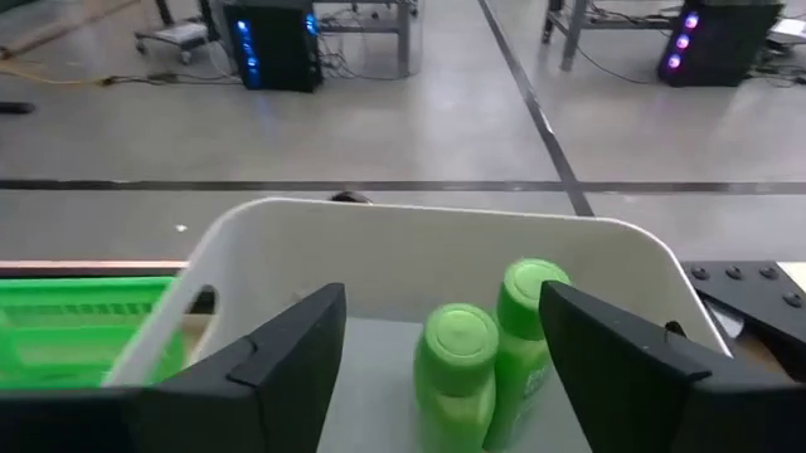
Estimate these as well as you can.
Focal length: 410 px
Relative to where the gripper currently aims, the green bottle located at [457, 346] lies 0.3 centimeters right and 1.7 centimeters down.
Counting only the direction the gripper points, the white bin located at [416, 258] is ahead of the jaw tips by 9.2 centimeters.
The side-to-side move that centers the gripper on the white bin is 0.8 centimeters left.
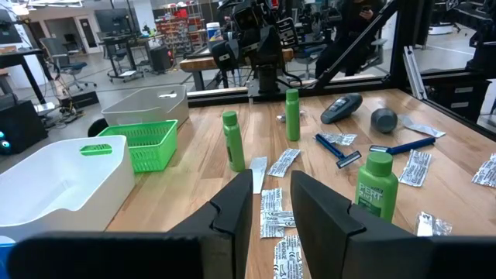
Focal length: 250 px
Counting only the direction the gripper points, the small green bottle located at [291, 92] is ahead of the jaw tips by 36.1 centimeters.
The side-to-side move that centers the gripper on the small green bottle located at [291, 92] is 6.5 centimeters right.
